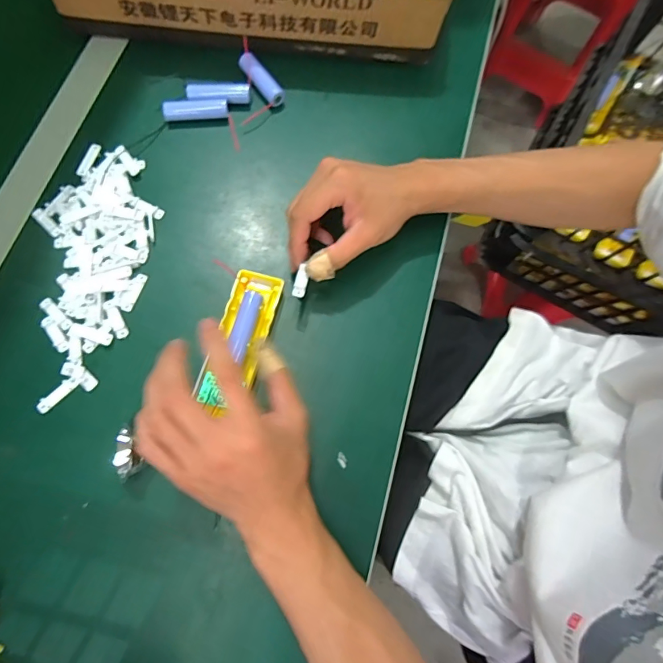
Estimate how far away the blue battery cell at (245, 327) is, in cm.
37.5
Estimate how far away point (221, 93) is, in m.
0.45
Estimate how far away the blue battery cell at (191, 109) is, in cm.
45.7
